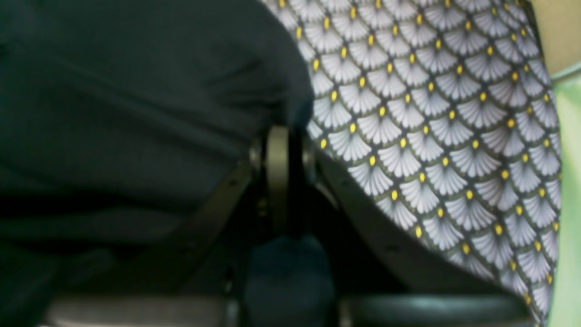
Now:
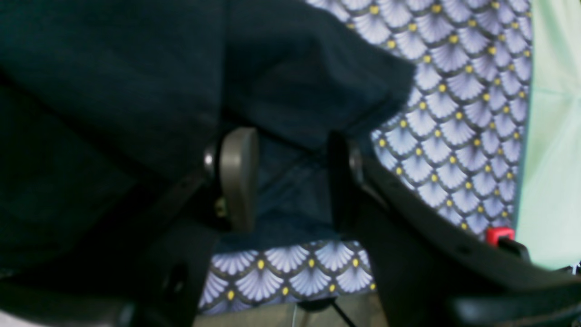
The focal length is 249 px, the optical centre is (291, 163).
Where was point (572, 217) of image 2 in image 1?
out of view
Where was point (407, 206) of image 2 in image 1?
on the gripper
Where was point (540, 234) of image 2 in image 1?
out of view
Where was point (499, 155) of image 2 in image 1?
out of view
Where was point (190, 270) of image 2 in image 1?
on the gripper
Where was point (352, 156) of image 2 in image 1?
on the gripper
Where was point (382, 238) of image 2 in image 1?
on the gripper
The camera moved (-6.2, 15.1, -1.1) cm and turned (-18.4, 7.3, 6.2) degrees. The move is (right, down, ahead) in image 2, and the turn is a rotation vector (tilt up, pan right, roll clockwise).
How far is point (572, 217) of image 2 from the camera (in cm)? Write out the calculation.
In image 1: out of view, so can't triangulate
Estimated depth: about 31.1 cm
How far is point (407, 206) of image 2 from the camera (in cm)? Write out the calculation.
In image 1: it moves with the camera, so can't triangulate
Estimated depth: about 6.8 cm
